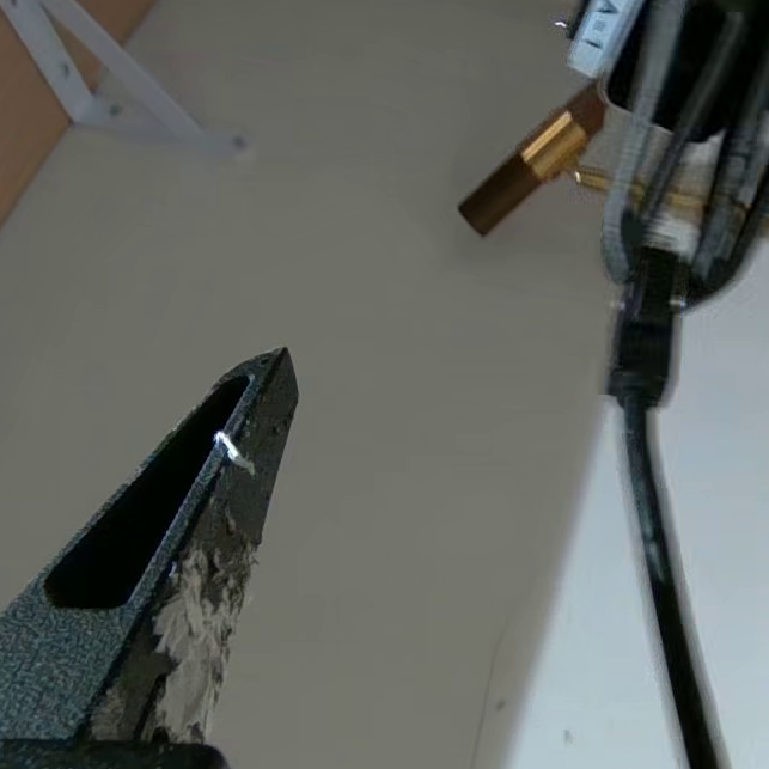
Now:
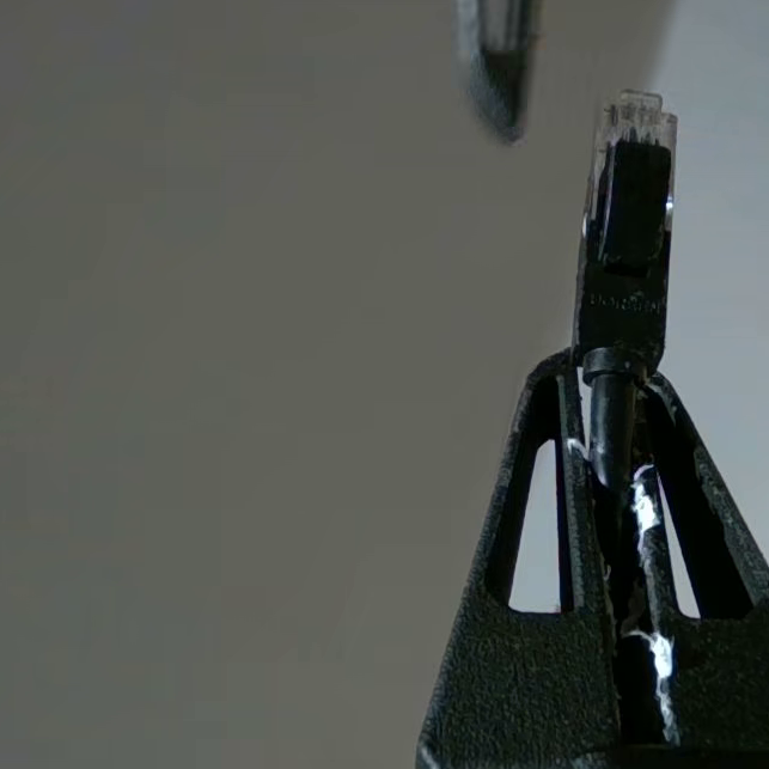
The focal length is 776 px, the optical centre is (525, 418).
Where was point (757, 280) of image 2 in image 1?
[723, 552]
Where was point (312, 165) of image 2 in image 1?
[299, 448]
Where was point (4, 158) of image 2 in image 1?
[8, 444]
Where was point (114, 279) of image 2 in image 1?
hidden
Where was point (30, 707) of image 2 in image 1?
out of view
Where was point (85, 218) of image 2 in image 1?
[77, 500]
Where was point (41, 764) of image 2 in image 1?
out of view
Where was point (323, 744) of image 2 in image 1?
out of view
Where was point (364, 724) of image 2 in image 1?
out of view
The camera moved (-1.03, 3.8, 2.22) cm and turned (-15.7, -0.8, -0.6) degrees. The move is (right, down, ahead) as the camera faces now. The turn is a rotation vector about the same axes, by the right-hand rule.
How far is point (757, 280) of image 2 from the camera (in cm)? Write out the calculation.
Same point in image 1: (723, 552)
Lens distortion: small
Without the rotation = (723, 552) rotated by (15.7, 0.8, 0.6) degrees = (732, 340)
Shift in y = 340 - 280 = 60 px
Pixels from centre = 340 - 418 = -78 px
Depth = (focal length * move down - pixels from centre * move ahead) / shift = (776 * 3.8 - (-78) * 2.22) / 60 = (2948.8 - (-173.16)) / 60 = 3121.96 / 60 = 52.0 cm
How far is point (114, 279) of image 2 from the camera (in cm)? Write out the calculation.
Same point in image 1: hidden, so can't triangulate
Depth ≈ 48.2 cm
